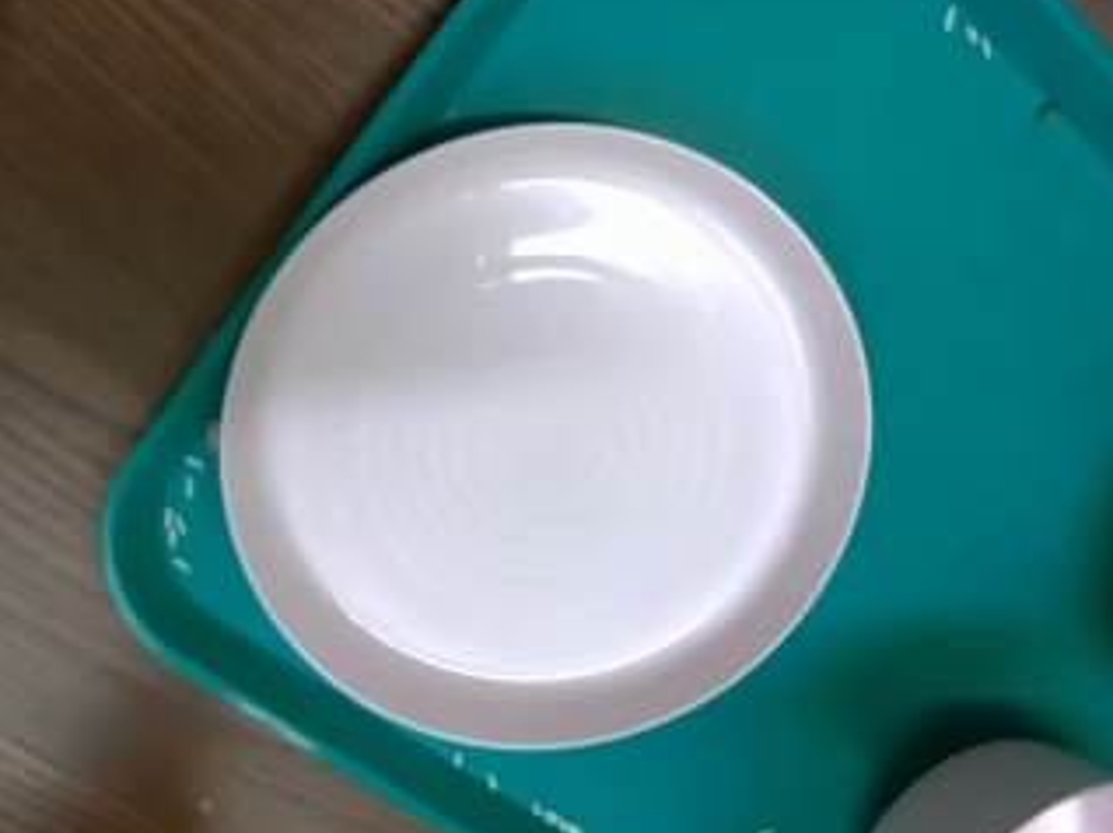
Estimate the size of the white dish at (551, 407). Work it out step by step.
Actual size ≈ 19.1 cm
Edge pixels: (222, 437), (869, 437)
Size in pixels = 869 - 222 = 647 px
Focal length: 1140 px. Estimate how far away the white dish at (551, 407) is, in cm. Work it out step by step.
Distance = focal length × actual size / size in pixels = 1140 × 19.1 / 647 = 33.7 cm
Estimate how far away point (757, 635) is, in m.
0.36
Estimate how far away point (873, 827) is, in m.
0.41
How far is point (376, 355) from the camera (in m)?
0.33
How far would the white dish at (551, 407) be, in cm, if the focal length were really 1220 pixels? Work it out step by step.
Distance = focal length × actual size / size in pixels = 1220 × 19.1 / 647 = 36.0 cm
